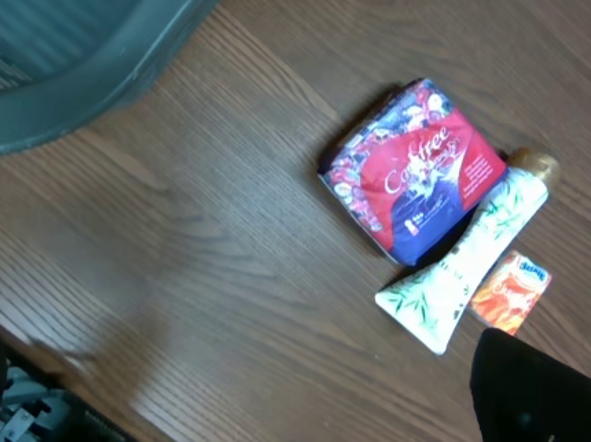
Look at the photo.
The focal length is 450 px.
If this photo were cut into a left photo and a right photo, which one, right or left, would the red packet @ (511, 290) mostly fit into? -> right
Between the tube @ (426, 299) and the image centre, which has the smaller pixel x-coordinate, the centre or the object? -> the centre
